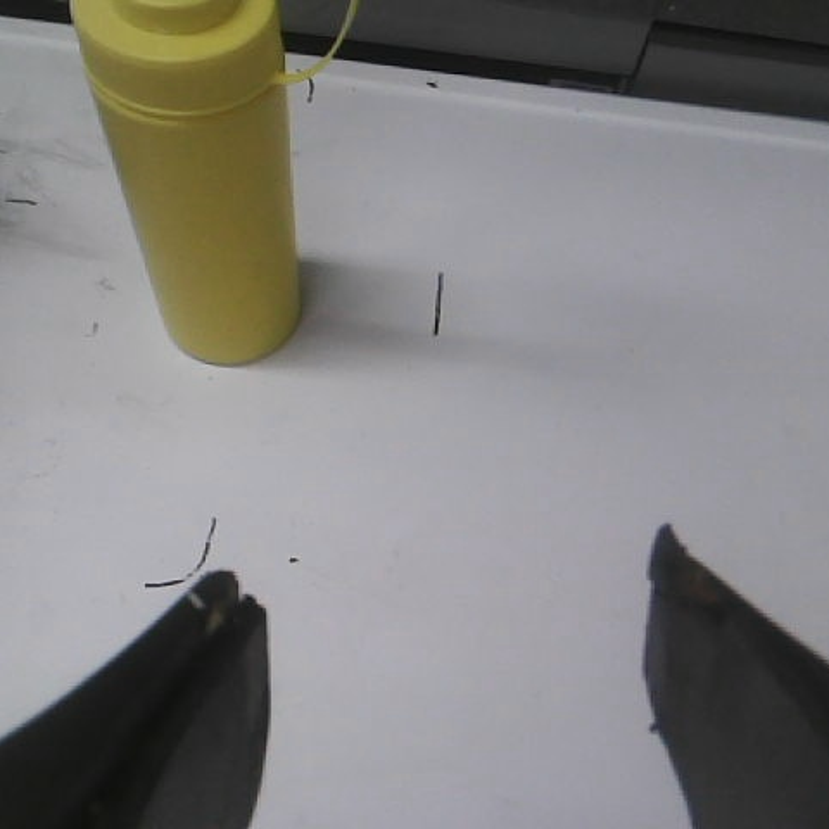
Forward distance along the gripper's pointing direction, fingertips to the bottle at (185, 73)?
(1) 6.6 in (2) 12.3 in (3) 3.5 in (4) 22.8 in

(1)

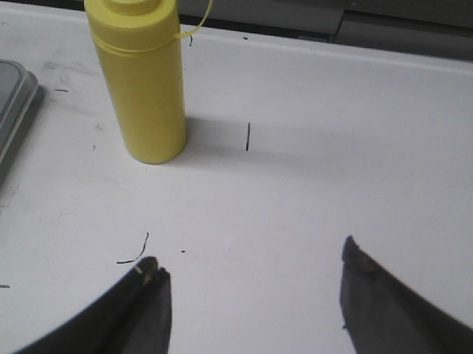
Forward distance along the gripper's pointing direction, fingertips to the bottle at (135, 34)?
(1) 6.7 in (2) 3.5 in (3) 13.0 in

(1)

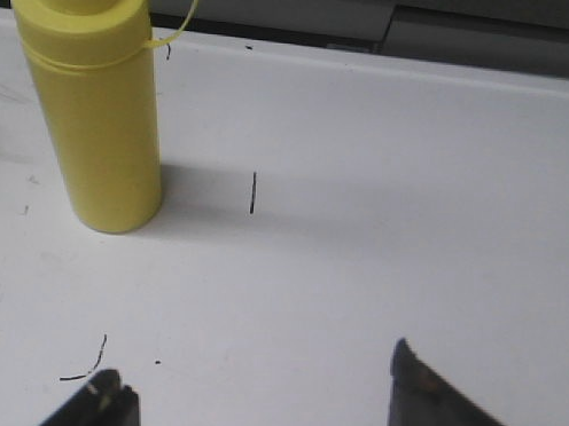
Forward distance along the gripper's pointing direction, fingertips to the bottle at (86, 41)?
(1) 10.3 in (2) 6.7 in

(2)

